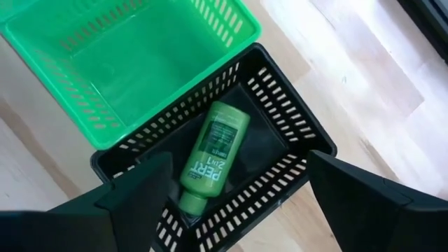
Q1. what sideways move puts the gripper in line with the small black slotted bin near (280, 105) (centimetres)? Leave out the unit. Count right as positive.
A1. 4.0

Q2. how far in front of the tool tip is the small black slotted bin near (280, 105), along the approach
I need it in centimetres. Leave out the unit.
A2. 10.1

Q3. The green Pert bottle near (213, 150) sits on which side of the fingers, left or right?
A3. left

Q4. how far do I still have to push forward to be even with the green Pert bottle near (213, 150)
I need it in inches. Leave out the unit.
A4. 3.2

